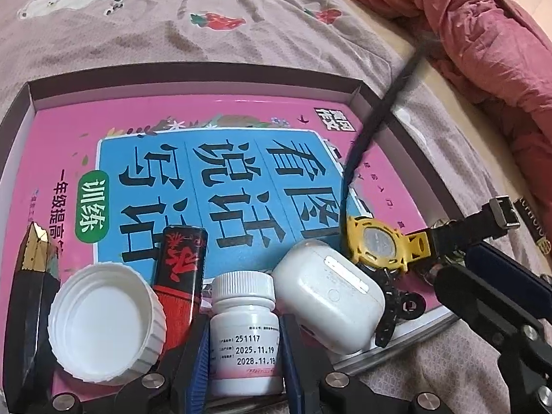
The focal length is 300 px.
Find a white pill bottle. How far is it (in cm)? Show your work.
Location: (244, 336)
Edges: (209, 337), (280, 333)
Apparent span = √((280 − 209)² + (337 − 333)²) = 71 px
Physical span ≈ 2.6 cm
Distance from the camera = focal length × physical span ÷ apparent span = 300 × 2.6 ÷ 71 = 11.0 cm
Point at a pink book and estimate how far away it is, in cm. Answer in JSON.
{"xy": [205, 165], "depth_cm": 18.4}
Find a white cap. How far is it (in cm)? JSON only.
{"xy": [107, 321], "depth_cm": 10.7}
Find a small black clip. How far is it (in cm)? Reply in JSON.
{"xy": [395, 307], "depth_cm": 14.4}
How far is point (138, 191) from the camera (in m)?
0.164
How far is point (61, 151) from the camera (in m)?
0.166
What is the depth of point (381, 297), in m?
0.142
